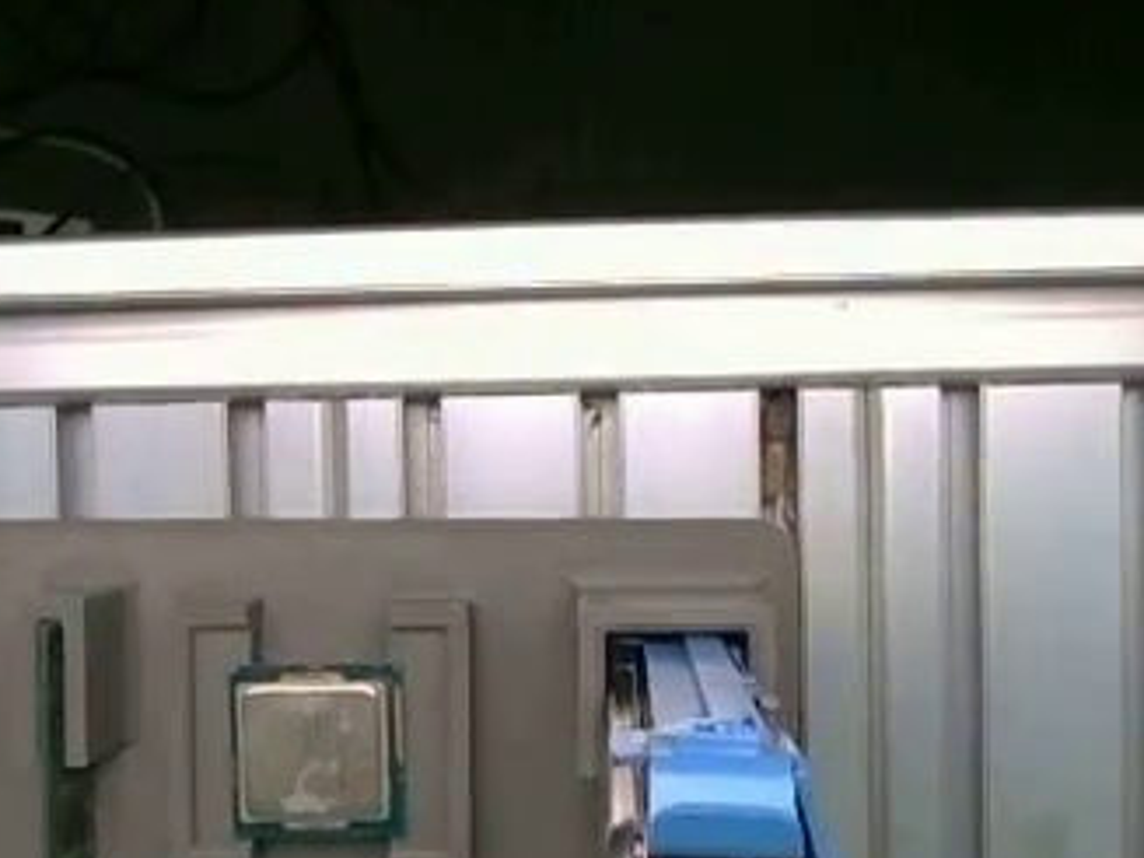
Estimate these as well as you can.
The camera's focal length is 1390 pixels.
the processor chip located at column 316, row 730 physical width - 35 mm
